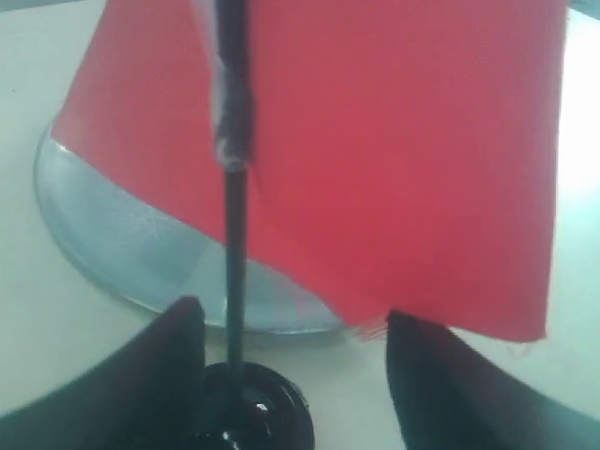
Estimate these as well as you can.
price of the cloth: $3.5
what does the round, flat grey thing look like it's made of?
shiny metal, it seems
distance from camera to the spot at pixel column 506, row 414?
6.6 cm
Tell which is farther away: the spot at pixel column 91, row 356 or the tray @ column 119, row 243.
The tray @ column 119, row 243
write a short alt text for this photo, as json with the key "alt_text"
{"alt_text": "a red flag-like cloth on a thin dark pole, above a round silvery plate on a pale surface"}
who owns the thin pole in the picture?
can't tell from the photo
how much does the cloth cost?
the cloth costs $3.5.
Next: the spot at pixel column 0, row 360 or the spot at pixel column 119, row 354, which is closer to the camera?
The spot at pixel column 119, row 354
